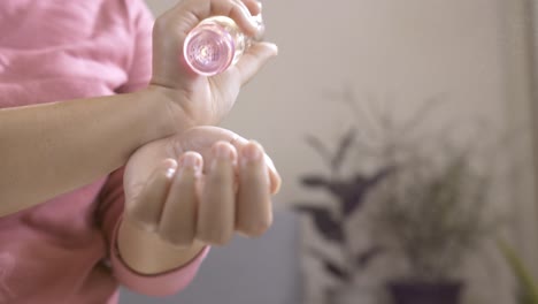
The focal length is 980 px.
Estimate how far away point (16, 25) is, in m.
0.772
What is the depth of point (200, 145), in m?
0.608
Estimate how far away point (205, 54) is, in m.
0.654
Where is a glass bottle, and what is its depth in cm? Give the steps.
Location: (214, 45)
Endpoints: (186, 61), (240, 30)
Size in the image = sqrt((240 - 186)**2 + (61 - 30)**2) = 62 px
Actual size ~ 4.2 cm
Distance from the camera = focal length * actual size / size in the image = 980 * 4.2 / 62 = 66.4 cm
